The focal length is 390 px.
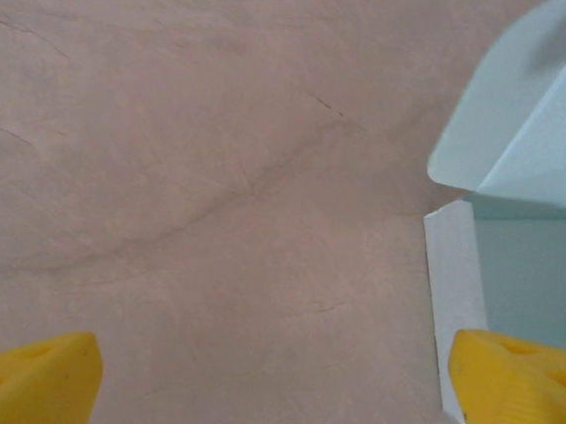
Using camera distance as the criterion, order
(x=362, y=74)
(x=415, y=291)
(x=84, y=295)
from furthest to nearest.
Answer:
(x=362, y=74), (x=415, y=291), (x=84, y=295)

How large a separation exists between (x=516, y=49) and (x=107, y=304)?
19.7 cm

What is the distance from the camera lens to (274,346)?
19.5 cm

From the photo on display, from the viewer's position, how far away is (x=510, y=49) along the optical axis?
11.9 centimetres

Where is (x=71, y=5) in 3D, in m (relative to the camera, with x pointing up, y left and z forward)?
(0.121, 0.124, 0.221)

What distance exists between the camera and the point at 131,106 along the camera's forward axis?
213 mm

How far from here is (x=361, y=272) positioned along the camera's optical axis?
209 millimetres

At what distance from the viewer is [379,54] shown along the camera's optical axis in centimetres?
23.9

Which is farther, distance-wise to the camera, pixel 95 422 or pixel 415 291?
pixel 415 291

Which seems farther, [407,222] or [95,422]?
[407,222]

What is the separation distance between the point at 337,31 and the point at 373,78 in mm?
37

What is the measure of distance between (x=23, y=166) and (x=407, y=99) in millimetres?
218

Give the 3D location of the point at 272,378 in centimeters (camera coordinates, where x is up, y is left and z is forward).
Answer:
(-8.2, 0.5, 19.2)

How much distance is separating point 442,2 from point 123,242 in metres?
0.25

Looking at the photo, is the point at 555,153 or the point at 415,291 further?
the point at 415,291

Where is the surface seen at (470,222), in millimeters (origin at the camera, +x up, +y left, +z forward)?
(-5, -84, 178)

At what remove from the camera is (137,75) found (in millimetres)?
217

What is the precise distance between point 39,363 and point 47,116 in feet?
0.58

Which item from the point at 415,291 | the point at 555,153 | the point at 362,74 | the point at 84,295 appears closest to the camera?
the point at 555,153

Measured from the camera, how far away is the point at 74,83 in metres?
0.21

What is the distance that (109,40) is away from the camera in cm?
22.0

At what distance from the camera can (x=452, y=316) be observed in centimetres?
19.0

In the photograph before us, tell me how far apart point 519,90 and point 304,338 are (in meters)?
0.14
